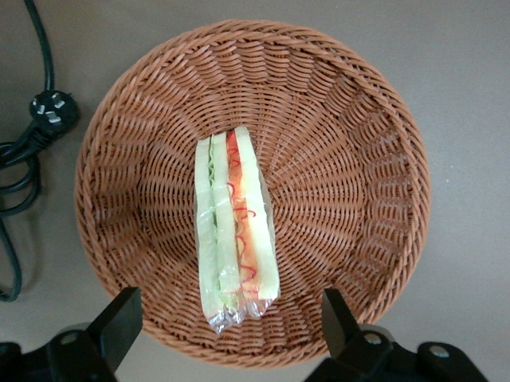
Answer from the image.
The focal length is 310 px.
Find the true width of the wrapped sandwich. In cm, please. 5.4 centimetres
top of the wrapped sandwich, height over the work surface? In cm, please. 13.3 centimetres
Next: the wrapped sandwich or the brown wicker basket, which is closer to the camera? the wrapped sandwich
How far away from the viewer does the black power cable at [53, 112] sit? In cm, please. 26.1 centimetres
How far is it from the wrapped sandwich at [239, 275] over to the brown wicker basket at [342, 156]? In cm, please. 15.2 centimetres
